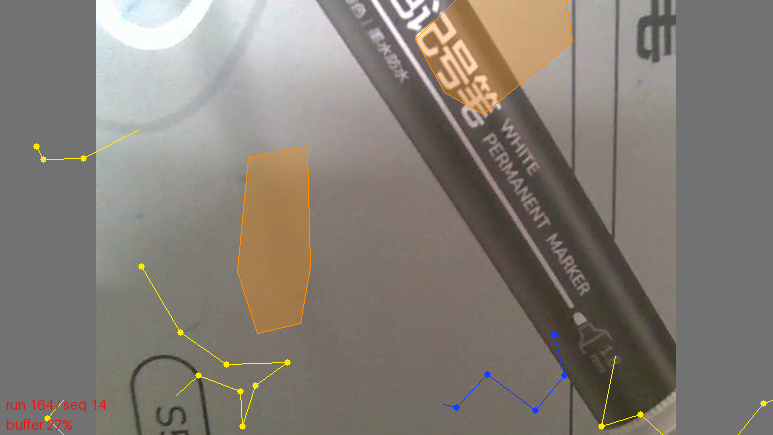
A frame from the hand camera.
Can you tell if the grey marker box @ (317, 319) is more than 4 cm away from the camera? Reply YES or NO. YES
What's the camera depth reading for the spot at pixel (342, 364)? 6.2 cm
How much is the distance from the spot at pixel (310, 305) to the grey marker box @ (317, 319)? 0.2 cm
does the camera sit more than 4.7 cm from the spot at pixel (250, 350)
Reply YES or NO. YES
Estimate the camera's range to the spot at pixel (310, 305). 6.1 cm
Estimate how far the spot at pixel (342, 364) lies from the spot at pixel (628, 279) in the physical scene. 3.7 cm
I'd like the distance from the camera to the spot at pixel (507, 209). 5.9 cm
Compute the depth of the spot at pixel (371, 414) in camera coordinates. 6.3 cm
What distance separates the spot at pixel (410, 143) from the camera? 5.8 cm
